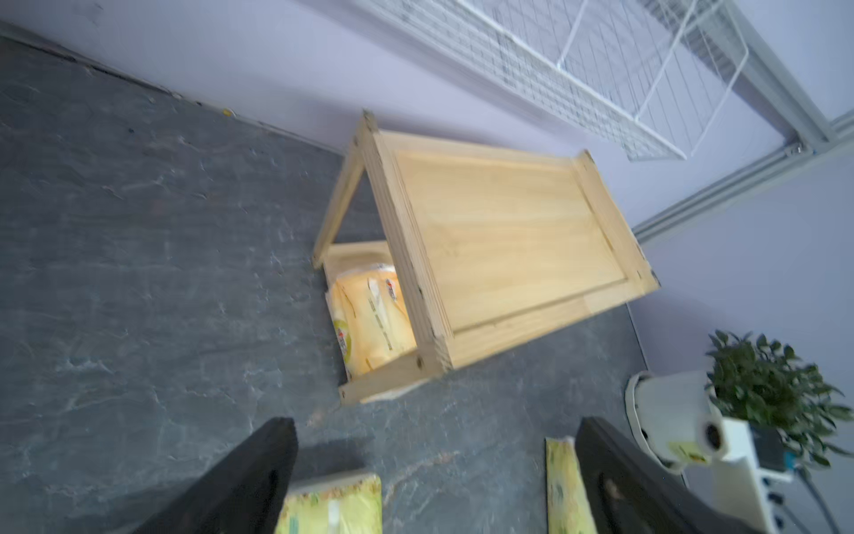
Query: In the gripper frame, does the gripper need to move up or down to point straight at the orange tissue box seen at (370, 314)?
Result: down
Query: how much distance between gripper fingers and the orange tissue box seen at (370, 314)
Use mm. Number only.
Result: 258
